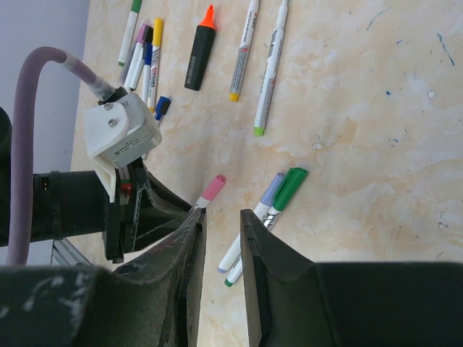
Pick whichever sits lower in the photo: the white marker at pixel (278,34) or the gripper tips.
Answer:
the gripper tips
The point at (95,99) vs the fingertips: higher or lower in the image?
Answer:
higher
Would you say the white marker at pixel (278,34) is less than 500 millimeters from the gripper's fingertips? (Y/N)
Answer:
Y
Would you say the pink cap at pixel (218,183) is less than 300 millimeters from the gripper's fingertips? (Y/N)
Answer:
Y
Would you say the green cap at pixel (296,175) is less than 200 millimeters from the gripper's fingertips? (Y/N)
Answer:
Y
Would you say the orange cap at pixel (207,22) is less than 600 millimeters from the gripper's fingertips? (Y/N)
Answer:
Y
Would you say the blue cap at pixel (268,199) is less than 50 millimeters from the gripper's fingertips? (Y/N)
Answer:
N
